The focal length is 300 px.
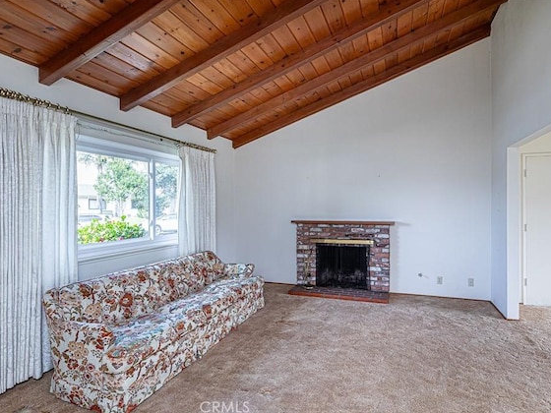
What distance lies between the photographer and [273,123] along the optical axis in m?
5.09

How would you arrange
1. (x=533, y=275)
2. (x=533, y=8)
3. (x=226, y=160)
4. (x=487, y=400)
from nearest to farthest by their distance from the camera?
(x=487, y=400)
(x=533, y=8)
(x=533, y=275)
(x=226, y=160)

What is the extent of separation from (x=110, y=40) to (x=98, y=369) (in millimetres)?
2262

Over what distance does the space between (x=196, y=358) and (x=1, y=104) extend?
243 centimetres

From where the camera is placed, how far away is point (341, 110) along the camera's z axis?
4.79m

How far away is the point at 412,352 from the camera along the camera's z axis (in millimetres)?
2699

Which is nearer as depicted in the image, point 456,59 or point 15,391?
point 15,391

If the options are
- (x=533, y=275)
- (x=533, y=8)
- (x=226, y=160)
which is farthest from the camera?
(x=226, y=160)

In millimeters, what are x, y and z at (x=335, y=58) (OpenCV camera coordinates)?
(725, -1793, 3658)

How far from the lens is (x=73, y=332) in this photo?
2.10m

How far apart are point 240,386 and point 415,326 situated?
80.1 inches

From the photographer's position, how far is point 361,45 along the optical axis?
351cm

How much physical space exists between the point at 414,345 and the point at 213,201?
318 centimetres

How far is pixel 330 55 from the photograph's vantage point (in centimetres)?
357

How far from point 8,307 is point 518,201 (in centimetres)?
478

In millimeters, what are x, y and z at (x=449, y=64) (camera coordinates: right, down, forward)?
(2462, -2013, 4202)

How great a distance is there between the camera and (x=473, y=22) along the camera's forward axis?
12.1 feet

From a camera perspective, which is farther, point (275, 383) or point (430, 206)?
point (430, 206)

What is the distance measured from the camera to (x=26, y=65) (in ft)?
8.12

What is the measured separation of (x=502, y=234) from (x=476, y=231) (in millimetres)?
620

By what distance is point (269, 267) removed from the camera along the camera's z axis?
5302mm

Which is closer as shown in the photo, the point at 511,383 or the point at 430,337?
the point at 511,383

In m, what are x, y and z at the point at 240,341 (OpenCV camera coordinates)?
(-0.34, 1.32, 3.00)
